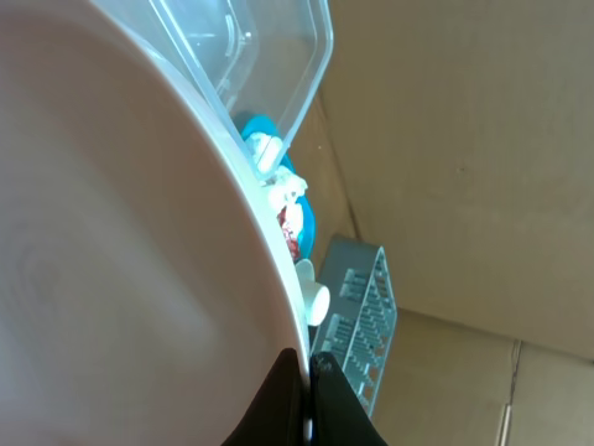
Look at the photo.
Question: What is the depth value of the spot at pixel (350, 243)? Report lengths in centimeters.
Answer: 81.4 cm

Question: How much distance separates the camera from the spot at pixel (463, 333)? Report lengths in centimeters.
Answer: 124.3 cm

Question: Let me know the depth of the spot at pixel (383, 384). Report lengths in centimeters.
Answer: 123.2 cm

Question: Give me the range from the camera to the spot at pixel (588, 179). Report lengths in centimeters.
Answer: 57.3 cm

